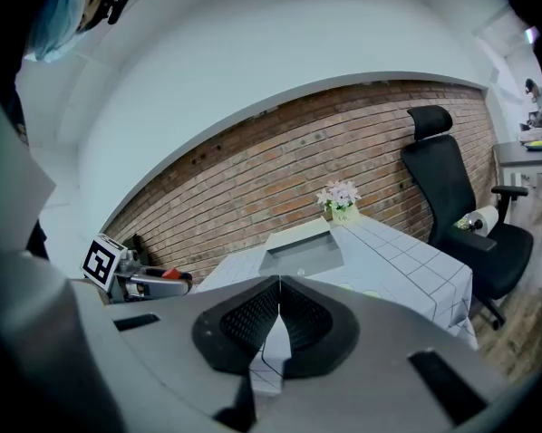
box in view: Yes.
pixel column 264, row 137 distance from viewpoint: 668 mm.
